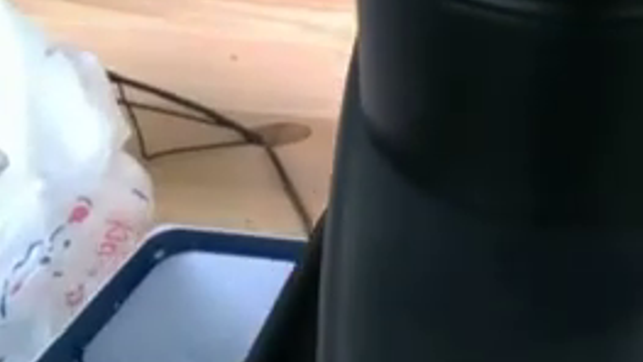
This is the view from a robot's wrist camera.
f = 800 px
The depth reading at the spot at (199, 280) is 12.1 inches.
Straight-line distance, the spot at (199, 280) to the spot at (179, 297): 0.4 inches.
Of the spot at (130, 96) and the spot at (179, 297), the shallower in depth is the spot at (179, 297).
